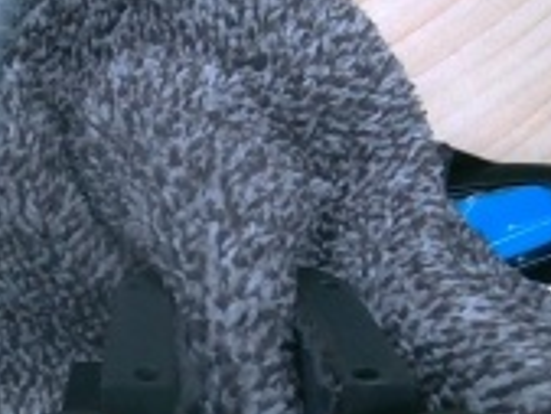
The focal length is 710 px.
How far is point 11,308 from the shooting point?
97 millimetres

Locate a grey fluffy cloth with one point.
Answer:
(203, 197)

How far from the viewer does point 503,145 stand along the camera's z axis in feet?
0.584

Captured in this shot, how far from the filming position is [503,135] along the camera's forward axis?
0.179 m

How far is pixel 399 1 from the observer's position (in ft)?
0.637

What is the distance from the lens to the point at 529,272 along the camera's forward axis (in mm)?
135

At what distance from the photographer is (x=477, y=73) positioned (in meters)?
0.186
